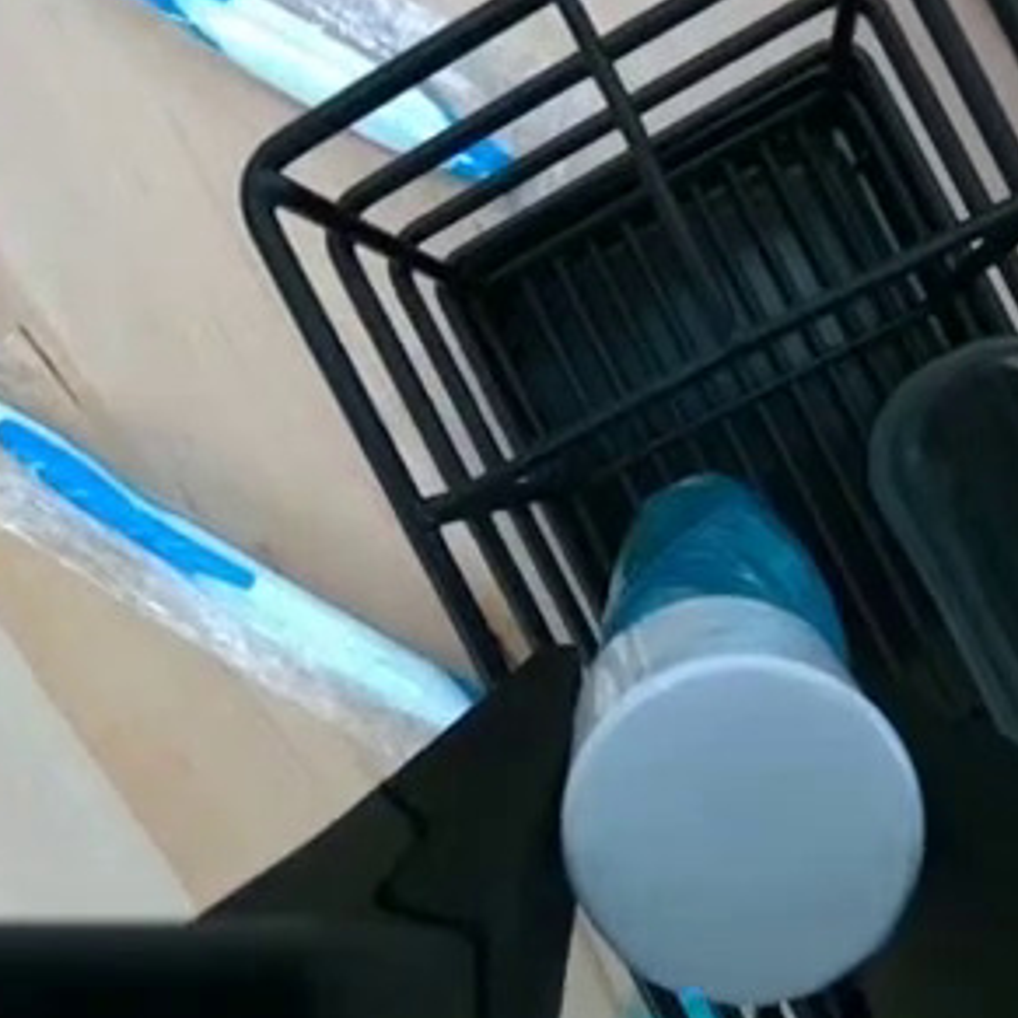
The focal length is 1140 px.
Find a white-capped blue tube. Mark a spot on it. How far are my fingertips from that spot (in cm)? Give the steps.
Where the fingertips would meet: pixel (702, 693), depth ≈ 10.9 cm
White-capped blue tube: pixel (739, 785), depth ≈ 7.0 cm
Forward = object depth - fingertip depth = 7.0 - 10.9 = -3.9 cm
Right of the fingertips ≈ -0.1 cm
Down from the fingertips ≈ -0.1 cm
Distance = √(forward² + right² + down²) = √((-3.9)² + (-0.1)² + (-0.1)²) = 3.9 cm
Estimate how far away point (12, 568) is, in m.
0.222
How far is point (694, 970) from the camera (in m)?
0.071
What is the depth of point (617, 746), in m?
0.071
